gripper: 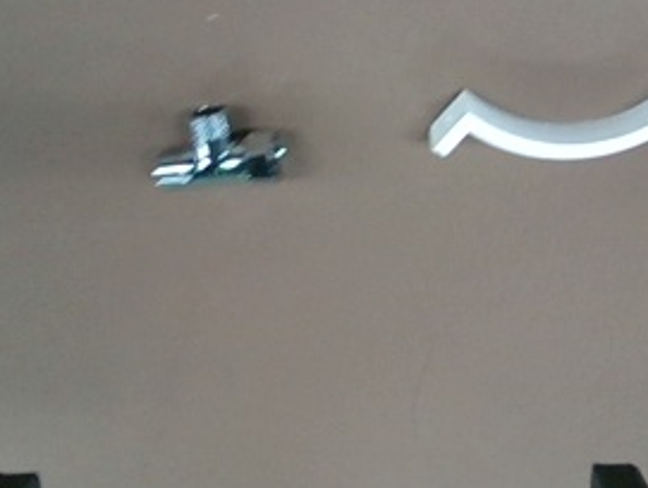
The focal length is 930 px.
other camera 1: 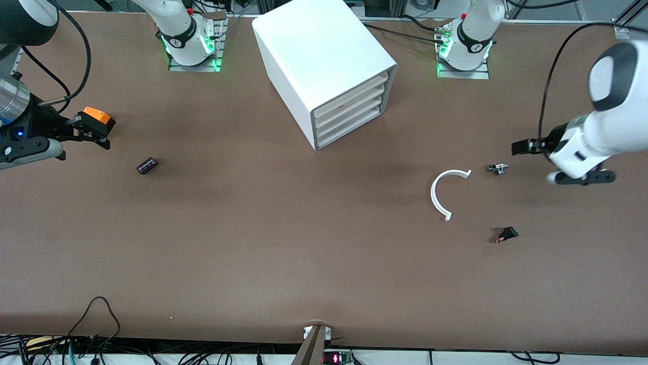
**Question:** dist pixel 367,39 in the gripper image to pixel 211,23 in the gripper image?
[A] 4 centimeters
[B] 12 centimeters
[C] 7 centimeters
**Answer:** [C] 7 centimeters

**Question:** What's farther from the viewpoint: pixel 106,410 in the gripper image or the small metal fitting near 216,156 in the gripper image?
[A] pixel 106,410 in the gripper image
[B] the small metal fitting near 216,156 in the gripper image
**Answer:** [A] pixel 106,410 in the gripper image

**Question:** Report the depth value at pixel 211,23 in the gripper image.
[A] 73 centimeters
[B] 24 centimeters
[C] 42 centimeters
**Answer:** [C] 42 centimeters

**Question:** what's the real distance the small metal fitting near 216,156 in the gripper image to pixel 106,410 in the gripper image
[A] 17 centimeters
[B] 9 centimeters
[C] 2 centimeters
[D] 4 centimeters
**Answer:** [A] 17 centimeters

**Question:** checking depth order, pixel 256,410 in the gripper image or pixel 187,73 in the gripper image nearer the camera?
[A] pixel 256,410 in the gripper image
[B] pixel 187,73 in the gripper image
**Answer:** [B] pixel 187,73 in the gripper image

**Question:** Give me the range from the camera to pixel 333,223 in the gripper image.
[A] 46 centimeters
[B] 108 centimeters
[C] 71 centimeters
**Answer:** [A] 46 centimeters

